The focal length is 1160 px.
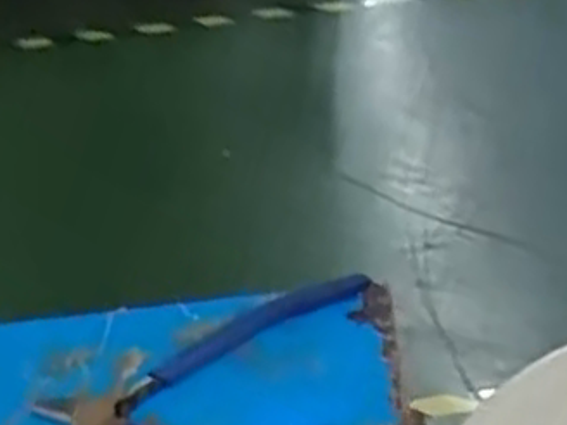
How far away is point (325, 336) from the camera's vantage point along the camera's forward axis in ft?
1.690

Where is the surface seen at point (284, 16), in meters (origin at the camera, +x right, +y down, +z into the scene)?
(0.005, -0.466, 2.798)

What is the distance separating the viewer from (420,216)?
2111 millimetres

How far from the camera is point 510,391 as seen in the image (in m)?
0.983

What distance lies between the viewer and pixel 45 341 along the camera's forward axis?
1.737 ft

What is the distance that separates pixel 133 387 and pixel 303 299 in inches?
3.36

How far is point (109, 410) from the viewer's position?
18.96 inches

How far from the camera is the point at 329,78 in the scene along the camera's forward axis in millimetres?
2751

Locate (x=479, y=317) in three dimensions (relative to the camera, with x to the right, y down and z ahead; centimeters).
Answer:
(31.9, 17.0, 185.9)

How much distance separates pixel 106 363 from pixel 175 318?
0.039m

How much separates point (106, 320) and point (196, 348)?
0.166ft

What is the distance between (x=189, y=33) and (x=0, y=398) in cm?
227.4

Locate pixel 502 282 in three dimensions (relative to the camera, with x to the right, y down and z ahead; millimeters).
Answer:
(382, 122, 1999)

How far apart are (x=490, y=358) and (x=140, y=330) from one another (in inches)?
50.83

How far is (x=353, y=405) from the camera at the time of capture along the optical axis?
478 millimetres

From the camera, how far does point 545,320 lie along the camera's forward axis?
201.2 centimetres

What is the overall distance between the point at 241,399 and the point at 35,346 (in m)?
0.105

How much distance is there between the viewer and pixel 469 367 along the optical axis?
1.735m
